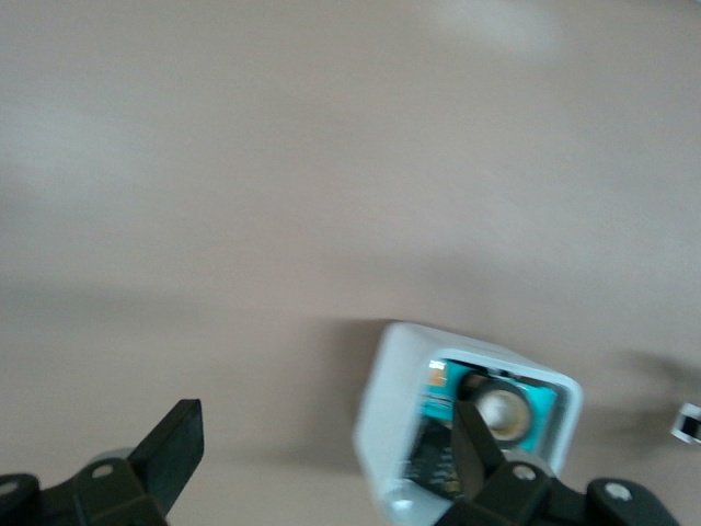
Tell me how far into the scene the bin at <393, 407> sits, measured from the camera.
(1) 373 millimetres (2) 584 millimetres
1

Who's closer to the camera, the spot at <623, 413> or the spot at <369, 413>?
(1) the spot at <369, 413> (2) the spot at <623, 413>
1

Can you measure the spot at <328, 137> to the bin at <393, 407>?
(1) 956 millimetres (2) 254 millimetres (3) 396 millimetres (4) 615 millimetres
2

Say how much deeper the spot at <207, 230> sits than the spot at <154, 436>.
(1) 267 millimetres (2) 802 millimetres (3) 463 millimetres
1

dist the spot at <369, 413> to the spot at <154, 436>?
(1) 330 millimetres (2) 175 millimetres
1

